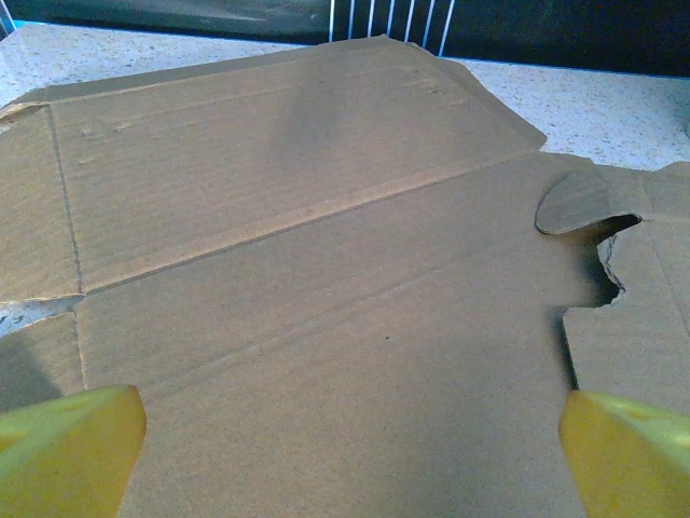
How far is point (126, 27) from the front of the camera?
39.5 cm

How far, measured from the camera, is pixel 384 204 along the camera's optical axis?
0.225 m

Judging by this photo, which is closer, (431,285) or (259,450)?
(259,450)

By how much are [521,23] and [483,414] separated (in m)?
0.390

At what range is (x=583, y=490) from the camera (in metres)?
0.085

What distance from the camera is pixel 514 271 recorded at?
20.4 centimetres

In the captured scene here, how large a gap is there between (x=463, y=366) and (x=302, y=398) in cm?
6.7

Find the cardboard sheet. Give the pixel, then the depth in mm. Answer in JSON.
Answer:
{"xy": [323, 270], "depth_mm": 194}

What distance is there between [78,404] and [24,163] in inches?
8.37

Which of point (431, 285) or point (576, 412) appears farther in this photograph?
point (431, 285)

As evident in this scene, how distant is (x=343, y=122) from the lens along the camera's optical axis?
0.270 meters

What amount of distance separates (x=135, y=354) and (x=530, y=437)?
6.09 inches

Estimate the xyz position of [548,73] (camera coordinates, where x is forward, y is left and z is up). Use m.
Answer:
(0.386, -0.189, 0.171)

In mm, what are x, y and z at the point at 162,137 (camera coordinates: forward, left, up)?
(248, 108, 72)

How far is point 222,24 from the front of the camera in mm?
395

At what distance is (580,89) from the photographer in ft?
1.219

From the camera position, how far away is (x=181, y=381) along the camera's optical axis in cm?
15.5
